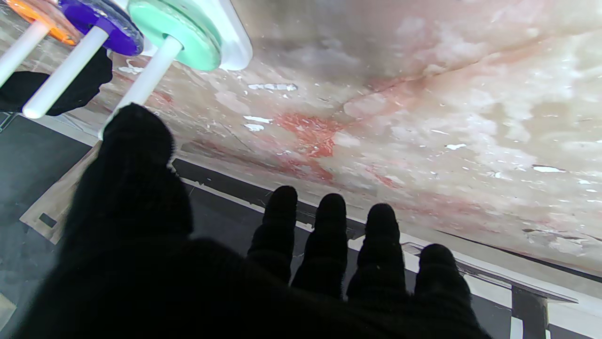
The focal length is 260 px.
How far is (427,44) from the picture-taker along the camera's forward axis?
0.13 m

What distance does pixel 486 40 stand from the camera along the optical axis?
4.64 inches

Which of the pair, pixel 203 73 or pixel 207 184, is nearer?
pixel 203 73

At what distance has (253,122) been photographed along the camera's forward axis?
307mm

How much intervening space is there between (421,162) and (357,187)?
5.98 inches

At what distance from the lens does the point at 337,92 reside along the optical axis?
7.65 inches

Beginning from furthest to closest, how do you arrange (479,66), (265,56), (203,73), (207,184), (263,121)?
(207,184), (263,121), (203,73), (265,56), (479,66)

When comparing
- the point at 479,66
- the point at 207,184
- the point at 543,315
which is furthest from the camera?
the point at 207,184

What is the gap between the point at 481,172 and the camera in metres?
0.23

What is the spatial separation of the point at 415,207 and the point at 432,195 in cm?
7.9

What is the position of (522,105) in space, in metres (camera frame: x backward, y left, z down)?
(-0.145, -0.125, -0.034)

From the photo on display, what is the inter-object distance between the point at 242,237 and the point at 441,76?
567mm

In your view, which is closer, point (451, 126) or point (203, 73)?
point (451, 126)

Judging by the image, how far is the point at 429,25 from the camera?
4.76 inches

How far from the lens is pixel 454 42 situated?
0.12 meters

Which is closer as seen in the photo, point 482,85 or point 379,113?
point 482,85

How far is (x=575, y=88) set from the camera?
0.407ft

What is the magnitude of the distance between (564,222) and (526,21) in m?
0.27

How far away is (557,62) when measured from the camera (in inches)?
4.55

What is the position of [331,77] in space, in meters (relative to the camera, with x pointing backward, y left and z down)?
(-0.180, -0.020, -0.062)

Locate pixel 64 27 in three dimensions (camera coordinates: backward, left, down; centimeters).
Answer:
(-21.7, 20.6, -11.9)

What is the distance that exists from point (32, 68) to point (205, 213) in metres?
0.43

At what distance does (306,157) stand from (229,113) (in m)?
0.12
